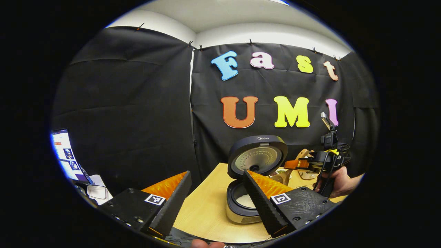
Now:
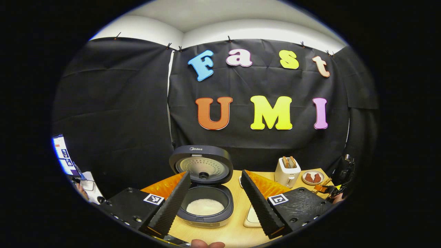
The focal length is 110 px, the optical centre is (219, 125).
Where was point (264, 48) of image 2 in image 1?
[283, 53]
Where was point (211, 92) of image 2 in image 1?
[236, 92]
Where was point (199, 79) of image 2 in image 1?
[223, 78]
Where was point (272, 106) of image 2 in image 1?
[292, 106]
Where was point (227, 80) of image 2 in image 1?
[251, 81]
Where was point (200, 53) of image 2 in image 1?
[223, 54]
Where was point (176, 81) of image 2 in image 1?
[199, 79]
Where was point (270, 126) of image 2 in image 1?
[291, 124]
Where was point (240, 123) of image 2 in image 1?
[264, 121]
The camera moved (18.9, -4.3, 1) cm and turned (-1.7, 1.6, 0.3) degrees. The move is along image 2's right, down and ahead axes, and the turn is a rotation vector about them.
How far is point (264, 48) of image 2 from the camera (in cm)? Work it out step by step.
In image 1: (283, 53)
Lens distortion: too large to triangulate
Depth ≈ 67.8 cm
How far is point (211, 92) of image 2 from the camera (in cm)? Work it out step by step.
In image 1: (236, 92)
Lens distortion: too large to triangulate
Depth ≈ 87.1 cm
